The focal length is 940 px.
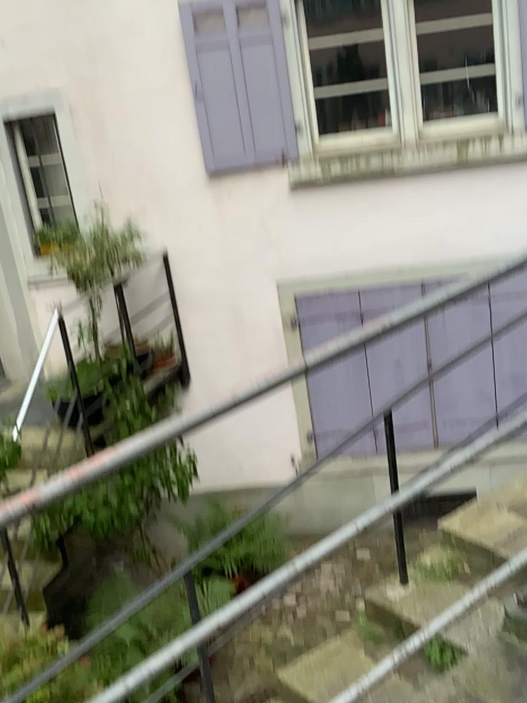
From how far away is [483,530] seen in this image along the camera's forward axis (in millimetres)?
4399

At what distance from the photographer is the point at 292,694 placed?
3838 mm

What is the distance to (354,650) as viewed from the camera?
3.90 meters

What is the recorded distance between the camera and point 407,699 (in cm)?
203
